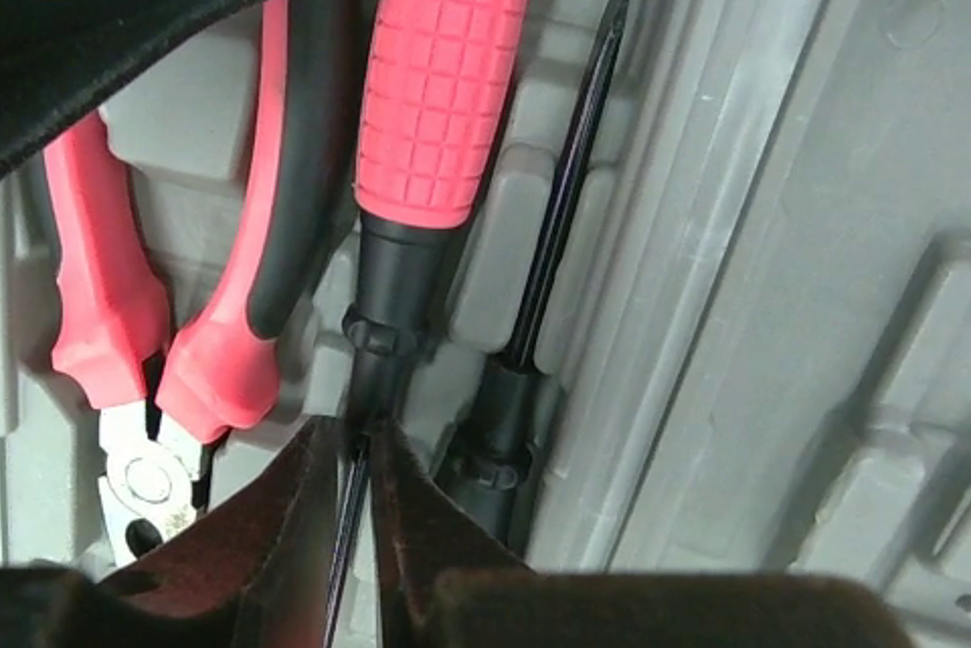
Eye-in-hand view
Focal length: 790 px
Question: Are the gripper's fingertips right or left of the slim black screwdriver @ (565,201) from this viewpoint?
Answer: left

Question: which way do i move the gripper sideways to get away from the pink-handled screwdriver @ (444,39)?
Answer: left

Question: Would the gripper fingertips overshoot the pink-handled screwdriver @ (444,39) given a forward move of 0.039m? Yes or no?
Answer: Yes.

